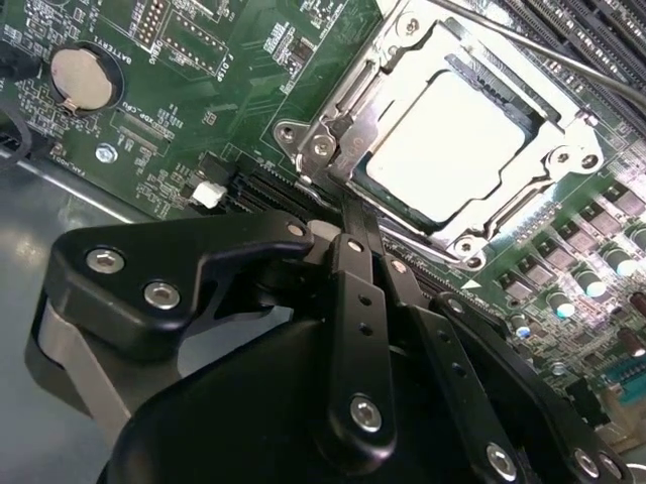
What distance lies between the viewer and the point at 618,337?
0.627 feet

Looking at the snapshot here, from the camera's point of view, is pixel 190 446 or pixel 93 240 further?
pixel 93 240

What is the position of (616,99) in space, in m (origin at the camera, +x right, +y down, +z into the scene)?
(0.098, -0.047, 0.132)

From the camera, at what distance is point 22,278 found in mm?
184

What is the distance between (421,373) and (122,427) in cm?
5.7

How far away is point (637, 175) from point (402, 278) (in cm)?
10.4

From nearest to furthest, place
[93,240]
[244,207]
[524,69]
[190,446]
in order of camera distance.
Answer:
[190,446]
[93,240]
[524,69]
[244,207]

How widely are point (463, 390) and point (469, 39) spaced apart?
0.104 metres

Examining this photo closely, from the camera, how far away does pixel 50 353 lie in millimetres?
74

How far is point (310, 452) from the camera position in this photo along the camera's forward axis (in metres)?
0.061

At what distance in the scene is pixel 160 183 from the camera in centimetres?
15.9

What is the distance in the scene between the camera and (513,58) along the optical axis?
127 mm

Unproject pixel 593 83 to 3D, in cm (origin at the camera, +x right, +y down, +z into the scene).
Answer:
(8.9, -5.2, 13.0)

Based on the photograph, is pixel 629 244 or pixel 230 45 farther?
pixel 629 244

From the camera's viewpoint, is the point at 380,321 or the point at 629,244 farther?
the point at 629,244

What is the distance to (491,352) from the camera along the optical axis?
0.103 m

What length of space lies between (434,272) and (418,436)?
11.2 centimetres

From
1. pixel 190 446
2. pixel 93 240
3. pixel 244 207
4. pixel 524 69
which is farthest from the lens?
pixel 244 207

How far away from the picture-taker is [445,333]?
0.095m

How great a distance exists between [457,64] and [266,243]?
0.277ft

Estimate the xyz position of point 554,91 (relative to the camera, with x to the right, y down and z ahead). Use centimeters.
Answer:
(7.8, -5.0, 13.2)

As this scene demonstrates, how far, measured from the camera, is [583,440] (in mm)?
82

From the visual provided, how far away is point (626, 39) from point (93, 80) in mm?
171
